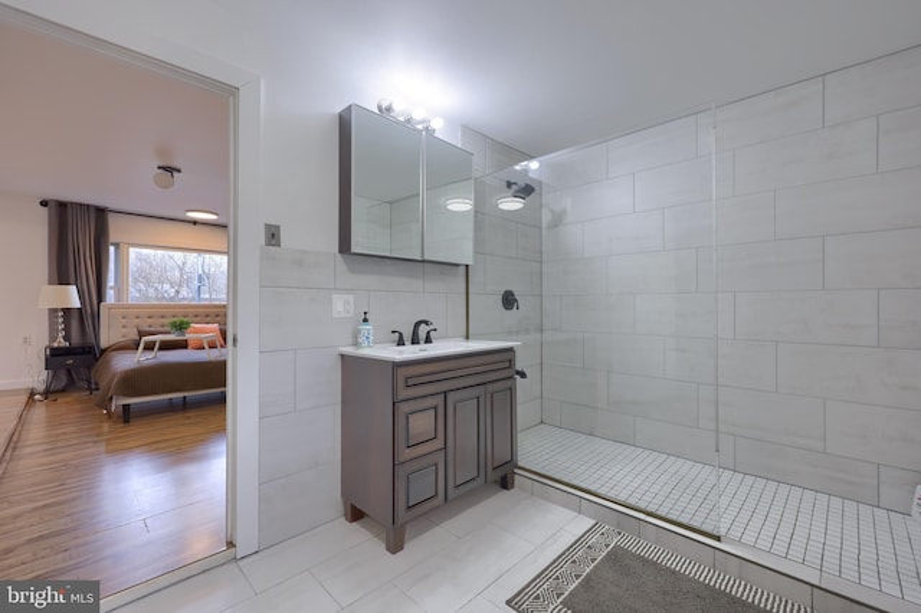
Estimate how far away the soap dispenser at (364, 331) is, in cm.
208.0
